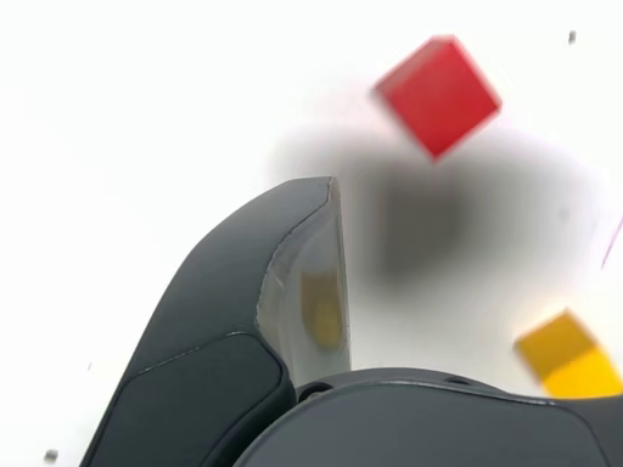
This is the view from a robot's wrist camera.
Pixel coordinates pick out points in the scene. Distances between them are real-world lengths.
**Question:** need distance point (x=471, y=33) to point (x=304, y=13)
**Answer:** 85 mm

**Question:** If I drew a straight line from point (x=262, y=100) to point (x=121, y=246), how long would it be?
**Answer:** 120 mm

**Question:** Point (x=121, y=246) — depth?
**Answer:** 283 mm

**Question:** Depth estimate for point (x=366, y=52), please.
**Answer:** 240 mm

**Question:** what is distance of point (x=304, y=13) to the camera
**Answer:** 233 mm

**Question:** Please tell me the depth of point (x=124, y=77) as seen from the camera.
**Answer:** 246 mm

**Question:** how about point (x=471, y=33), is it farther than 100 mm from the camera
**Answer:** Yes

